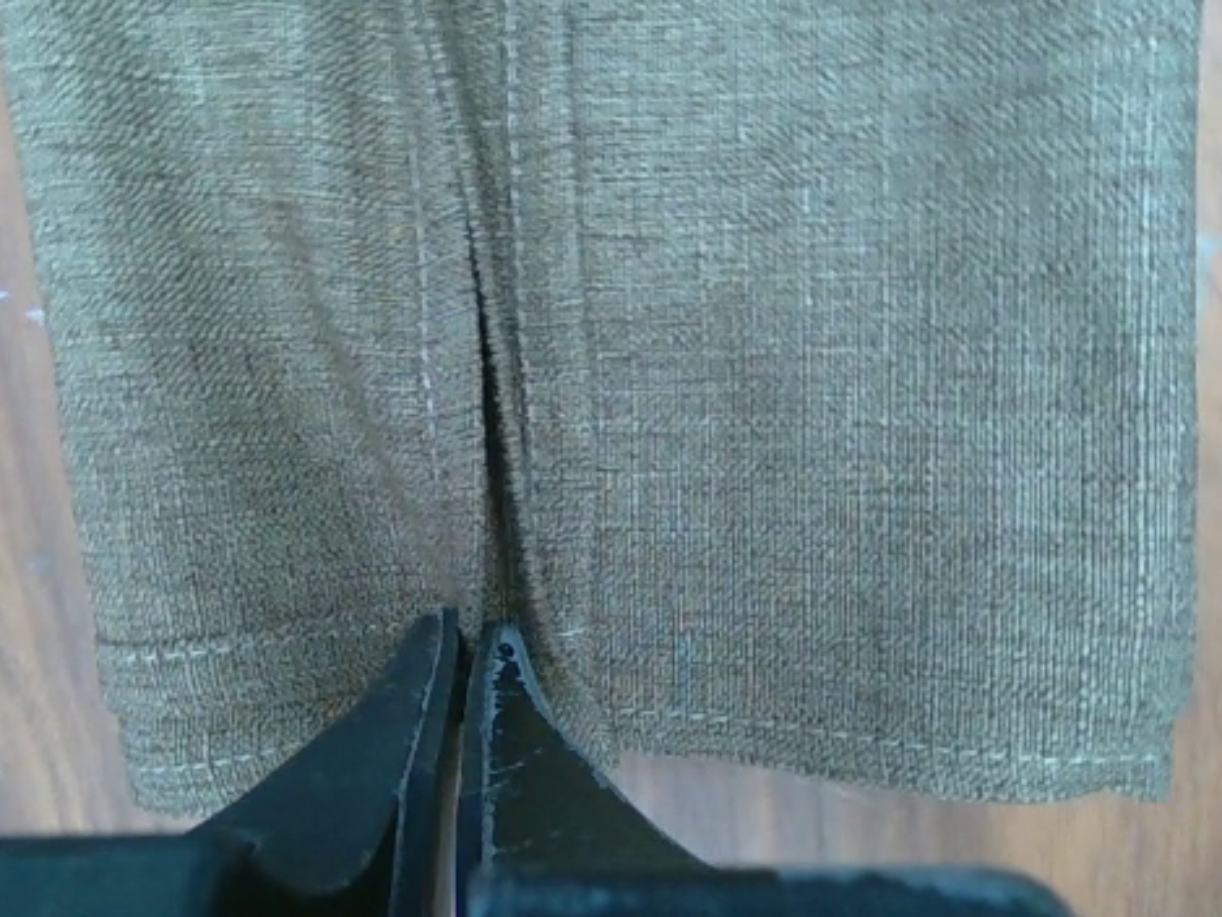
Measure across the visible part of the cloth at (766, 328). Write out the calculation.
True size ~ 14.9 cm
Opposite edges: (53, 328), (1194, 328)
Apparent size = 1194 - 53 = 1141 px
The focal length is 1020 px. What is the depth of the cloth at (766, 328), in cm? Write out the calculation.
Depth = focal length * true size / apparent size = 1020 * 14.9 / 1141 = 13.3 cm
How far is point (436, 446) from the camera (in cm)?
14.3
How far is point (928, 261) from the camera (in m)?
0.13
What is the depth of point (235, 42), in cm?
13.5
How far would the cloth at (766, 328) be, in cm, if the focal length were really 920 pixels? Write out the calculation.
Depth = focal length * true size / apparent size = 920 * 14.9 / 1141 = 12.0 cm
